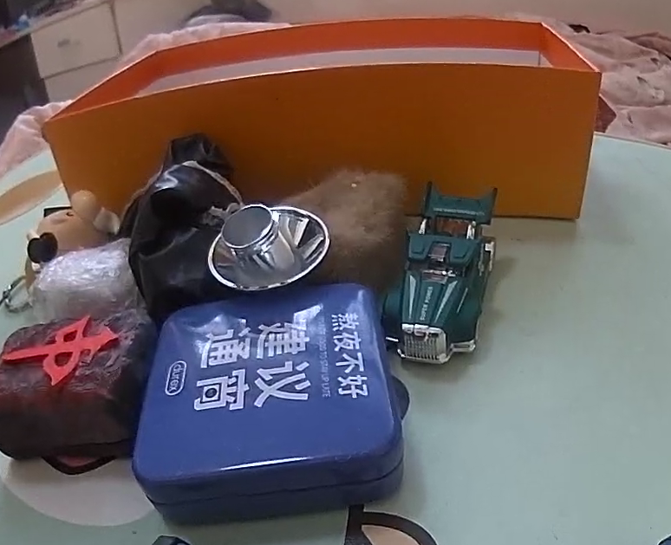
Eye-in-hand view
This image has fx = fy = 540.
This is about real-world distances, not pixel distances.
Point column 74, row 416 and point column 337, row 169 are five inches apart.
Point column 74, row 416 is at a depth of six inches.
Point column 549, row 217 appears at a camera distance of eight inches.
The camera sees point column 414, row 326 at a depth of six inches.
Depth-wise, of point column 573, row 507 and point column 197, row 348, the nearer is point column 573, row 507.
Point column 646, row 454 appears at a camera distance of five inches.
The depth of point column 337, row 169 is nine inches.
